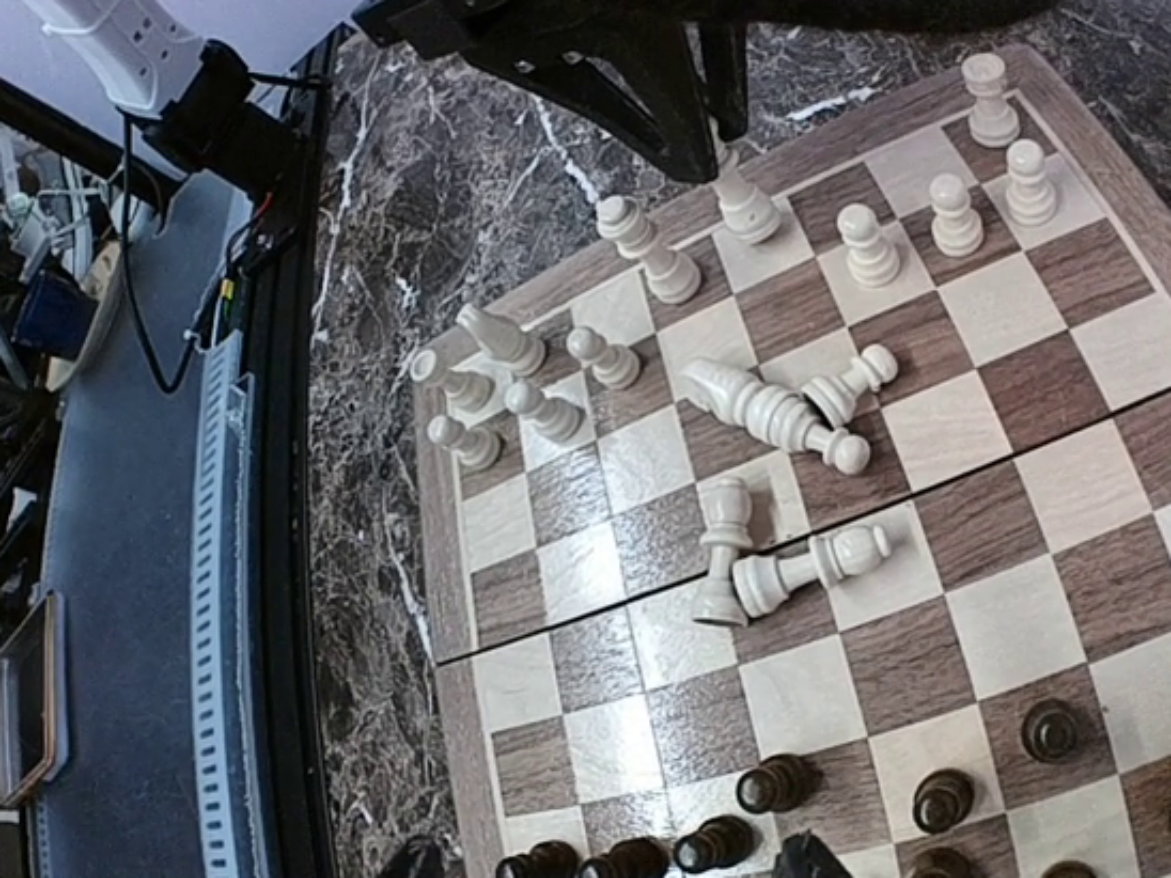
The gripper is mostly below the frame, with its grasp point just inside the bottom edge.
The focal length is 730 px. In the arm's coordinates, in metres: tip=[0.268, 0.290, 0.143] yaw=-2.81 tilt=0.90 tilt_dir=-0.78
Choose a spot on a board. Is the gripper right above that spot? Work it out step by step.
Board: pixel (1071, 319)
Where the gripper would land: (788, 813)
Error right in the image ~ 0.092 m
Error up in the image ~ 0.124 m
Image right, in the arm's axes = (cos(yaw), sin(yaw)) = (cos(-2.81), sin(-2.81)) = (-0.946, -0.326)
Image up, in the arm's axes = (-sin(yaw), cos(yaw)) = (0.326, -0.946)
Move = error right * image right + error up * image up = 0.092 * (-0.946, -0.326) + 0.124 * (0.326, -0.946) = (-0.047, -0.147) m
New position = tip + move = (0.268, 0.290) + (-0.047, -0.147) = (0.221, 0.143) m
Length of the move = sqrt((-0.047)**2 + (-0.147)**2) = 0.154 m
Lined up (within 0.02 m)? 0.154 >= 0.02, so no
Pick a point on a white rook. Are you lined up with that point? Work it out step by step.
White rook: pixel (674, 274)
Where the gripper would land: (788, 813)
Error right in the image ~ -0.027 m
Error up in the image ~ 0.168 m
Image right, in the arm's axes = (cos(yaw), sin(yaw)) = (cos(-2.81), sin(-2.81)) = (-0.946, -0.326)
Image up, in the arm's axes = (-sin(yaw), cos(yaw)) = (0.326, -0.946)
Move = error right * image right + error up * image up = -0.027 * (-0.946, -0.326) + 0.168 * (0.326, -0.946) = (0.080, -0.150) m
New position = tip + move = (0.268, 0.290) + (0.080, -0.150) = (0.348, 0.140) m
Length of the move = sqrt(0.080**2 + (-0.150)**2) = 0.170 m
Lined up (within 0.02 m)? 0.170 >= 0.02, so no
